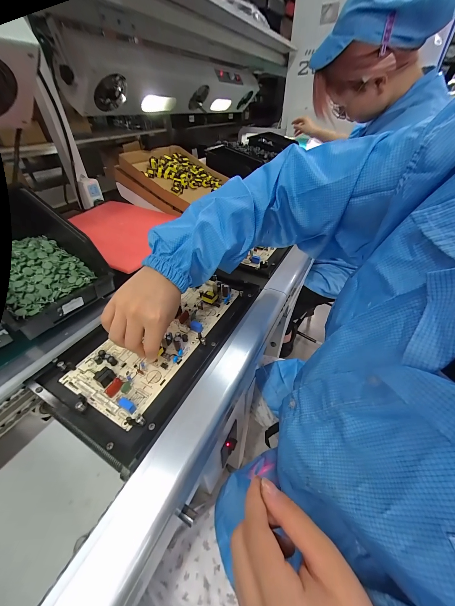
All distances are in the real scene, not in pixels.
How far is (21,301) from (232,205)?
0.347 metres

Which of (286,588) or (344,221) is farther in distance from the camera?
(344,221)

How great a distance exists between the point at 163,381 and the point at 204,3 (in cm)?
97.2

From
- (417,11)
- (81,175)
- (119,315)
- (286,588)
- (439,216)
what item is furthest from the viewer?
(81,175)

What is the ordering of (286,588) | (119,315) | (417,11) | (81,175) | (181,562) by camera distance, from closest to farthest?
(286,588), (119,315), (181,562), (417,11), (81,175)

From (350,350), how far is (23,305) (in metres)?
0.448

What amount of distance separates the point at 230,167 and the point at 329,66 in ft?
1.333

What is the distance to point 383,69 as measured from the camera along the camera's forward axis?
50.4cm

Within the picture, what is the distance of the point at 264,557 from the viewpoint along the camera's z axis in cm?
14.4

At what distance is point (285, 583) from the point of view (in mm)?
133

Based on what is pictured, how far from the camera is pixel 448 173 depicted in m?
0.186

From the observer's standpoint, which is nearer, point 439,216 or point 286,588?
point 286,588

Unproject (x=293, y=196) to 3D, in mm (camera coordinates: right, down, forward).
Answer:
(87, -140, 294)

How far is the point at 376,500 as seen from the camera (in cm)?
15.9

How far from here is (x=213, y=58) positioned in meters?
1.064

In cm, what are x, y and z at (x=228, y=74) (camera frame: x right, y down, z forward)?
(0.3, -104.6, 102.5)

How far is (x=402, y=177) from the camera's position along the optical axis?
0.213 meters

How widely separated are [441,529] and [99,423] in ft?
0.993

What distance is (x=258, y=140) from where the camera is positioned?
106.4 centimetres

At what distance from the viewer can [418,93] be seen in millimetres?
545

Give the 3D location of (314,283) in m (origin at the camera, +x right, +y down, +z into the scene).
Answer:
(0.320, -0.074, 0.826)

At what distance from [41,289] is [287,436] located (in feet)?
1.375

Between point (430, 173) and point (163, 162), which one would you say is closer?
point (430, 173)
